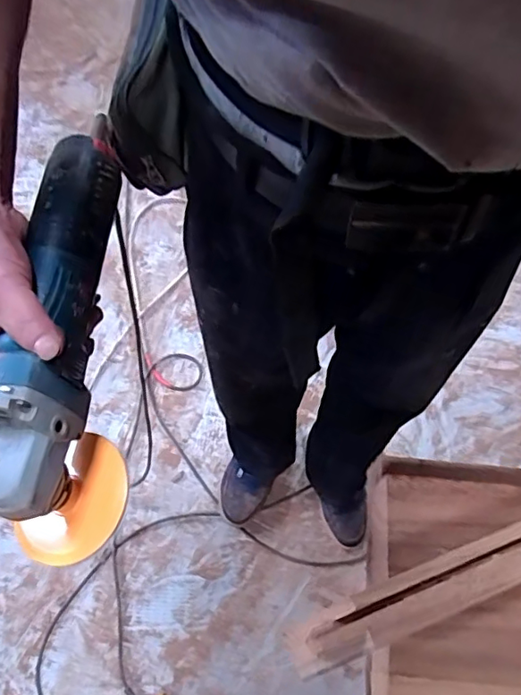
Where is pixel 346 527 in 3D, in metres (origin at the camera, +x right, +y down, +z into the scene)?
(0.171, 0.377, 1.114)

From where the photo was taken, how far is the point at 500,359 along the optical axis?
4.550ft

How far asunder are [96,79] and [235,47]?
1642 mm

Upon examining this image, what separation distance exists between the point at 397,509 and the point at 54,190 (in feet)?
1.04

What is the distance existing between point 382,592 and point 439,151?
0.743ft

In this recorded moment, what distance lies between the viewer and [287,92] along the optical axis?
31.6 centimetres

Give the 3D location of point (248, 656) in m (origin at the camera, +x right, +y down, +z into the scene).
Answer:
(-0.025, 0.612, 1.004)

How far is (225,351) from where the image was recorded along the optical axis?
2.168 ft

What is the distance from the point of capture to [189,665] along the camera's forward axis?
98.2 cm

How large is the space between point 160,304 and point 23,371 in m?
1.07

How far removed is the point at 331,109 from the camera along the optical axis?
0.31 meters

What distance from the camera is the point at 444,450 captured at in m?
1.25

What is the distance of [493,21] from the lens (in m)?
0.23

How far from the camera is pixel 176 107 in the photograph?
0.47 m

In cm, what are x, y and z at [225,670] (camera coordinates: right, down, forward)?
(-7.0, 63.5, 98.7)

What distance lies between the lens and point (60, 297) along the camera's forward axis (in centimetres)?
35.6

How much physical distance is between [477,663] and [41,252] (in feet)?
1.24

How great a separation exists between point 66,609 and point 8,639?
128mm
